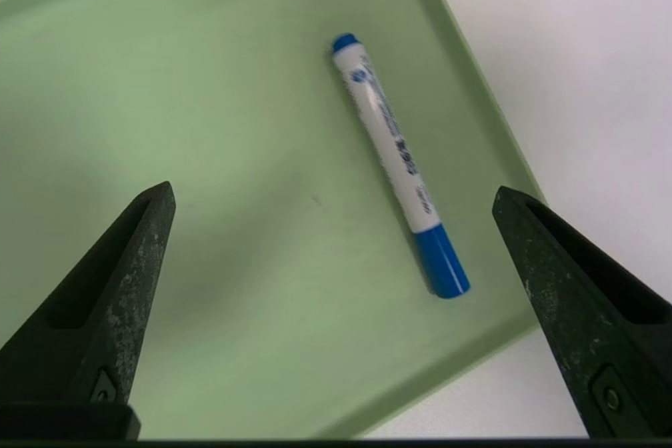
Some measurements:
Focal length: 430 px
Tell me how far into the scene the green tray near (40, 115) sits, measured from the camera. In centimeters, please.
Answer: 21.0 centimeters
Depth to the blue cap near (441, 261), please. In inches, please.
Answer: 8.6 inches
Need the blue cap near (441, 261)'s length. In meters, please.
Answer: 0.038 meters
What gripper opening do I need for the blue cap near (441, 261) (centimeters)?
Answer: 1.7 centimeters
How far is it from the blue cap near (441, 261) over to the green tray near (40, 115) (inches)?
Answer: 8.4 inches
